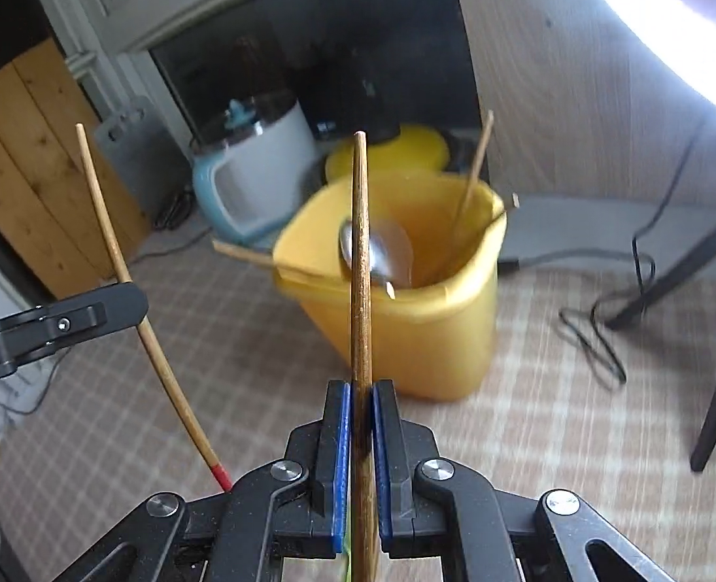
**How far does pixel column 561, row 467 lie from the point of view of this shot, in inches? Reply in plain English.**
Approximately 9.3 in.

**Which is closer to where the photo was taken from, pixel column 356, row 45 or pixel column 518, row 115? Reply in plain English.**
Pixel column 518, row 115 is closer.

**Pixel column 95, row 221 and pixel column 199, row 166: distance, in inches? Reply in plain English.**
About 11.8 in, straight-line.

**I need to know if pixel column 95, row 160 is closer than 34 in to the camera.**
Yes

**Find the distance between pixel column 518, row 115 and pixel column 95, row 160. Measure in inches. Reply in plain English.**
Around 26.5 in, point to point.

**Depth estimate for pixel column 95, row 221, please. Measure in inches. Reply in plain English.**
Looks like 23.4 in.

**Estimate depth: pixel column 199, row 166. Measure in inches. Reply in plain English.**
About 18.2 in from the camera.

